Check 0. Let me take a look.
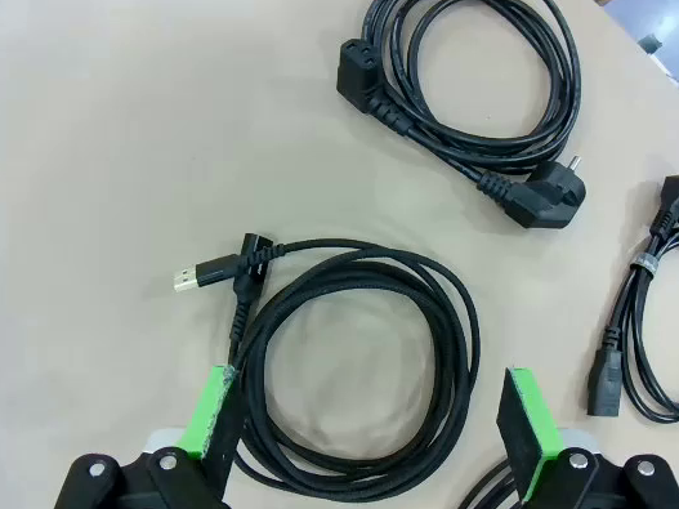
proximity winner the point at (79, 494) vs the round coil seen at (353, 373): the point at (79, 494)
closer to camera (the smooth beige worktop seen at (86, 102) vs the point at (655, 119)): the smooth beige worktop seen at (86, 102)
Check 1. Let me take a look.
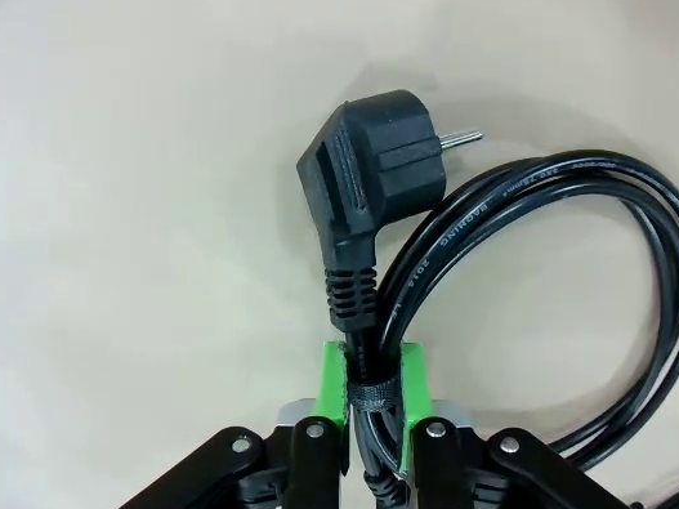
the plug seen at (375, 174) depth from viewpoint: 12 centimetres
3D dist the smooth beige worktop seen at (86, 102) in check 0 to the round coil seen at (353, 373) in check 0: 23 centimetres
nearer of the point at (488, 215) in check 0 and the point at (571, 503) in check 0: the point at (571, 503) in check 0
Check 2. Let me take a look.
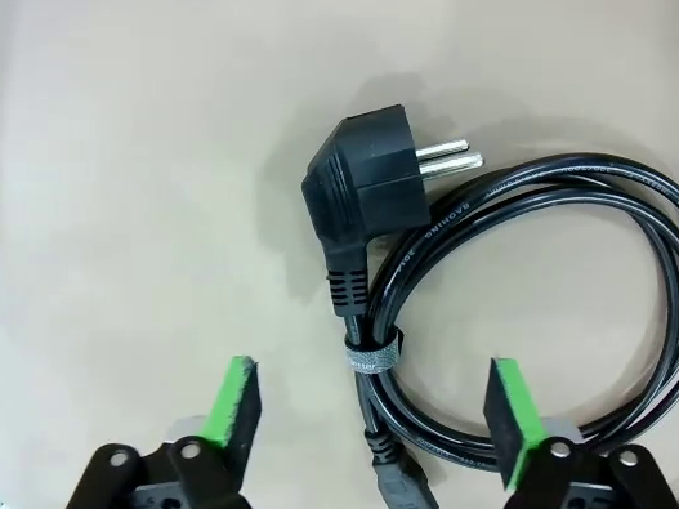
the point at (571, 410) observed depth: 19 centimetres
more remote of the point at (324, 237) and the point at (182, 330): the point at (182, 330)
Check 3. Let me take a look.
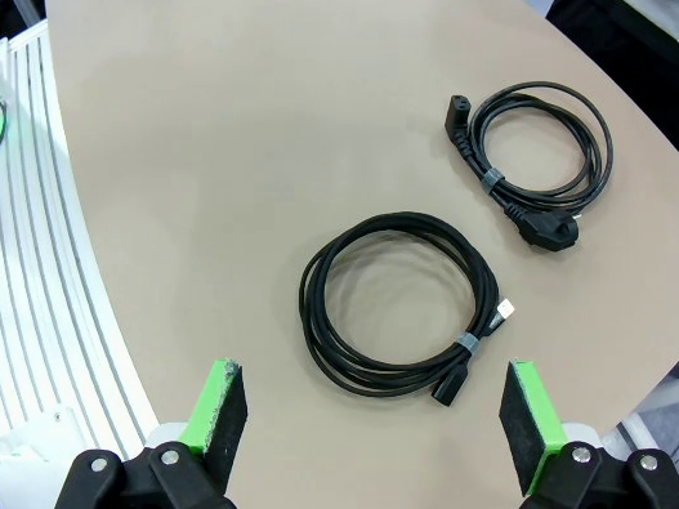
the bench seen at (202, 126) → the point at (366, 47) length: 20 centimetres
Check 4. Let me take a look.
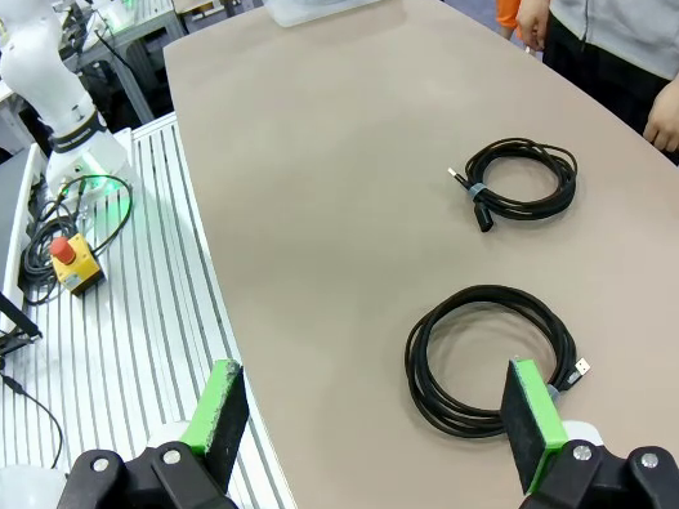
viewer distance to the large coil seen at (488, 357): 41 centimetres
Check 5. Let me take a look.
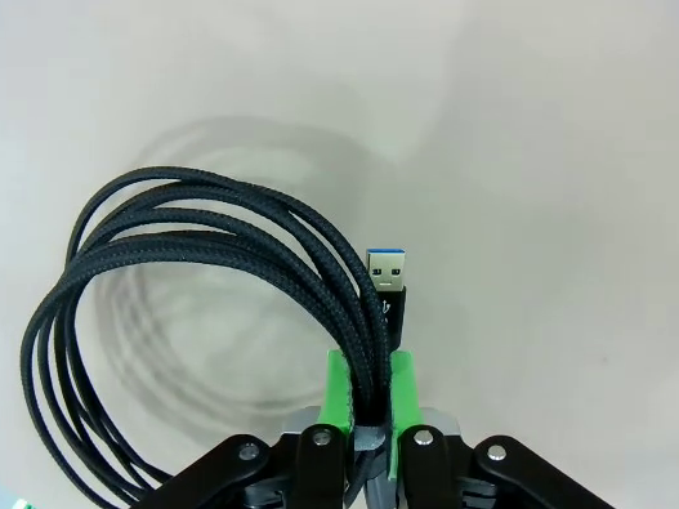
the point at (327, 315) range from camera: 13 centimetres
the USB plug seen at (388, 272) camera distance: 17 centimetres
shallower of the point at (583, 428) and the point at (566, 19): the point at (566, 19)
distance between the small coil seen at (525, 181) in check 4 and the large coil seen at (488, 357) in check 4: 24 centimetres
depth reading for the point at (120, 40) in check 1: 14 centimetres
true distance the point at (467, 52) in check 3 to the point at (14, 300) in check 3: 67 centimetres
